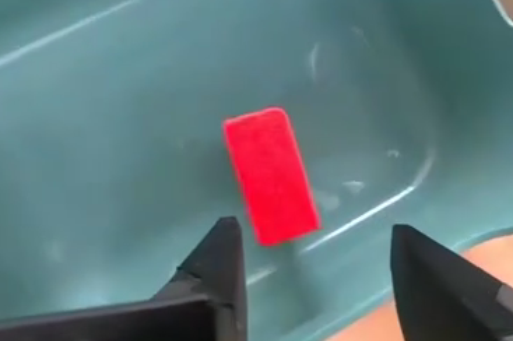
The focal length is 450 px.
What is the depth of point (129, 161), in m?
0.16
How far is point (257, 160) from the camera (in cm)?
13.3
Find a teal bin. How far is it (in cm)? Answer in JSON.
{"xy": [78, 32], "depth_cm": 15.7}
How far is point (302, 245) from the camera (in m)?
0.16
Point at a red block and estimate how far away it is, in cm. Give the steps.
Position in the image: (262, 144)
Opposite edges: (240, 185), (302, 166)
Apparent size = √((302 − 240)² + (185 − 166)²) = 65 px
Actual size ≈ 1.9 cm
Depth = focal length × actual size / apparent size = 450 × 1.9 / 65 = 13.2 cm
